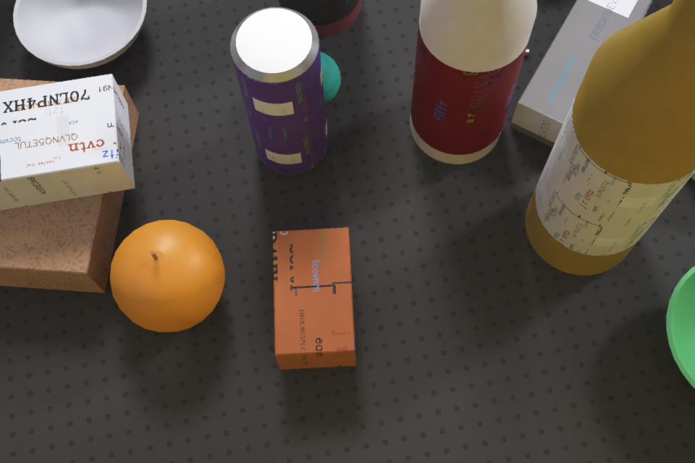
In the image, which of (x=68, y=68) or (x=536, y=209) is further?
(x=68, y=68)

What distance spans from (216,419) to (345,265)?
0.431 feet

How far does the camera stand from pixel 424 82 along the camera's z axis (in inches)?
21.66

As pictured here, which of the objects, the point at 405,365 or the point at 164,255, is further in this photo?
the point at 405,365

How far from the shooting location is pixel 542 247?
584 millimetres

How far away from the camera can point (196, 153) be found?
0.633 meters

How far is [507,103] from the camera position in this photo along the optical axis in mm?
573

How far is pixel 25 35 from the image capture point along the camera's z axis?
2.116 feet

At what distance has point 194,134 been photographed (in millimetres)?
638

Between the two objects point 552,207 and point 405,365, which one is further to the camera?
point 405,365

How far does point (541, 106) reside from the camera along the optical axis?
1.962 ft

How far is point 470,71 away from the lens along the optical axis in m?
0.509

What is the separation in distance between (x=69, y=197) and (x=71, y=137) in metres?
0.047

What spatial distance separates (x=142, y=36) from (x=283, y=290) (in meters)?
0.255

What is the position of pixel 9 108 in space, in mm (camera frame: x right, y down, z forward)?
(-218, -79, 554)

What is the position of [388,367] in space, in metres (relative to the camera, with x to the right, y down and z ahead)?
(0.027, 0.090, 0.571)

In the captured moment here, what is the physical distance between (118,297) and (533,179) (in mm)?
299
